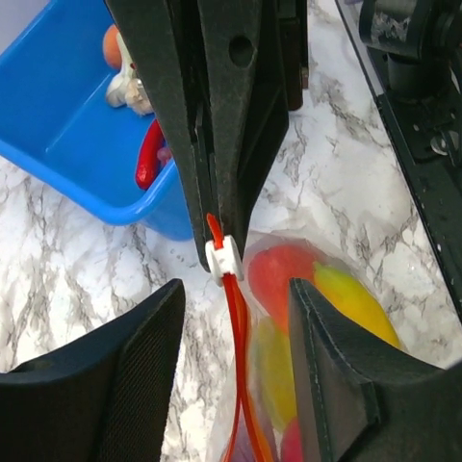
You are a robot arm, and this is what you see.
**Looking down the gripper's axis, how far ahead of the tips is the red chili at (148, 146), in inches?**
Around 14.0 inches

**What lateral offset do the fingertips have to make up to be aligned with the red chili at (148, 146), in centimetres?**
12.9 centimetres left

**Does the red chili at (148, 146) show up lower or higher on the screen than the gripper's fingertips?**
Higher

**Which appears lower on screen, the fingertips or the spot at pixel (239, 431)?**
The spot at pixel (239, 431)

